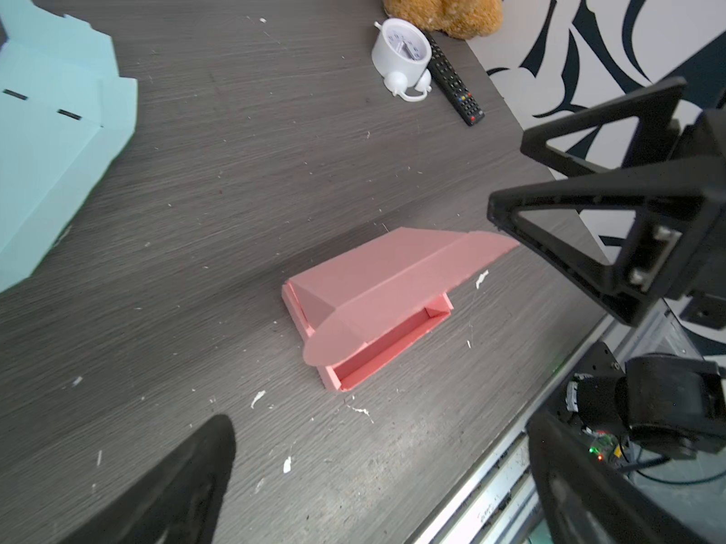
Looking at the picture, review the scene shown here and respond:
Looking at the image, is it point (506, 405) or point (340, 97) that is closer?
point (506, 405)

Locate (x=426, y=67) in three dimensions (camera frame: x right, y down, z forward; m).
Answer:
(0.111, -0.334, 0.515)

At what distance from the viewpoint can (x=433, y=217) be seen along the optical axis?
425 millimetres

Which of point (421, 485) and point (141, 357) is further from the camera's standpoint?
point (421, 485)

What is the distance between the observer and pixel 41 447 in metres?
0.232

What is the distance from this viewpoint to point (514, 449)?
0.356 metres

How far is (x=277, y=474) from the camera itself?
10.78 inches

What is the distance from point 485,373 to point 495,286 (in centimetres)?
11.6

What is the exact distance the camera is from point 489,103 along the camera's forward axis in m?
0.564

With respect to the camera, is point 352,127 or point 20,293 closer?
point 20,293

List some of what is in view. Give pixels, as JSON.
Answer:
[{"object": "lid", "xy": [383, 278]}]

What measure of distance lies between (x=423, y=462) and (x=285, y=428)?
146mm

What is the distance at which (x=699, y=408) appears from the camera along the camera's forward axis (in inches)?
10.76

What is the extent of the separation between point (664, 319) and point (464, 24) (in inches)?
24.35

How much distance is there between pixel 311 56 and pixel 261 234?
0.284m

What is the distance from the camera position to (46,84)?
303 mm

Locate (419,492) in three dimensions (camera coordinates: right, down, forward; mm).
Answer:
(58, 206, 309)

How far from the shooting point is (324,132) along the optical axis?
406mm
